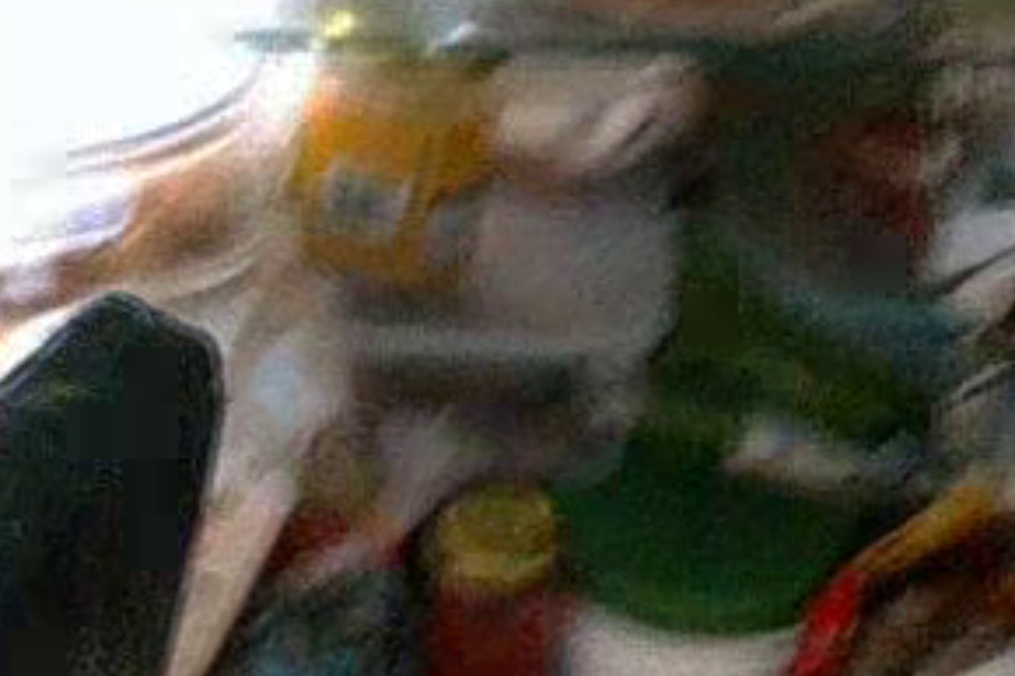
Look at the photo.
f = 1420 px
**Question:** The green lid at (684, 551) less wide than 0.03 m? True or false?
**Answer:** false

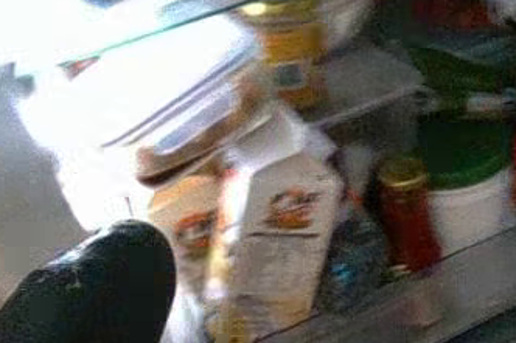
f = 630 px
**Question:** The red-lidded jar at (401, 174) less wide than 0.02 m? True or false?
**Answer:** false

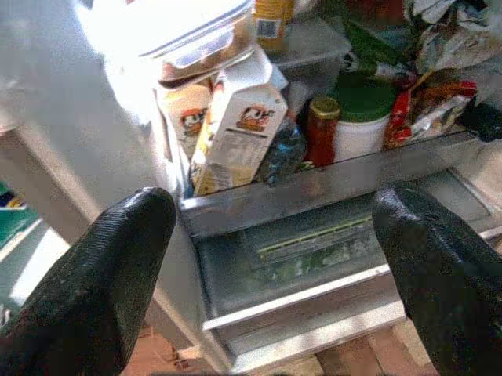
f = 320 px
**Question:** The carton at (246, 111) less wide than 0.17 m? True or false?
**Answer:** true

